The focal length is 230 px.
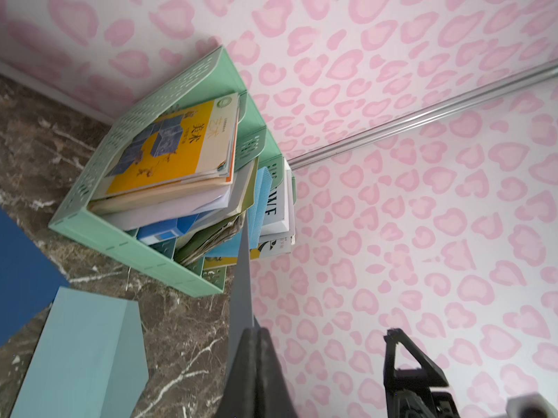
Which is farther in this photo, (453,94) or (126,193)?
(453,94)

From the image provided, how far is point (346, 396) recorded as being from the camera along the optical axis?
0.717m

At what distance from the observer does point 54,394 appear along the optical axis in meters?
0.279

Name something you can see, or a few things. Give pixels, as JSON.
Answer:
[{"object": "envelope", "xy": [244, 275]}]

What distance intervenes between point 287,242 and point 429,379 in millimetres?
281

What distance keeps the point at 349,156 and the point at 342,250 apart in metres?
0.291

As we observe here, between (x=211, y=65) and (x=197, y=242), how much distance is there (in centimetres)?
28.2

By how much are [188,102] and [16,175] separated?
283 millimetres

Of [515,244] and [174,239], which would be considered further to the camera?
[515,244]

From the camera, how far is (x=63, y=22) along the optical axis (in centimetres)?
28.7

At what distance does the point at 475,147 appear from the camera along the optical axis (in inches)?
26.92

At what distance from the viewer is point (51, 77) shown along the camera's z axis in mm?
352

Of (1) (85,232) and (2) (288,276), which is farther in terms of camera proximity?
(2) (288,276)

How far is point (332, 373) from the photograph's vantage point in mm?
739

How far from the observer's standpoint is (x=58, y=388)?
11.18 inches

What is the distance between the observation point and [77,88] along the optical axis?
38.3cm

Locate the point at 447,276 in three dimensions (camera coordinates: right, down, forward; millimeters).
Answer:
(446, 170, 675)

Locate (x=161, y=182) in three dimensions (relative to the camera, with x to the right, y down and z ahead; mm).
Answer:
(-173, -37, 328)
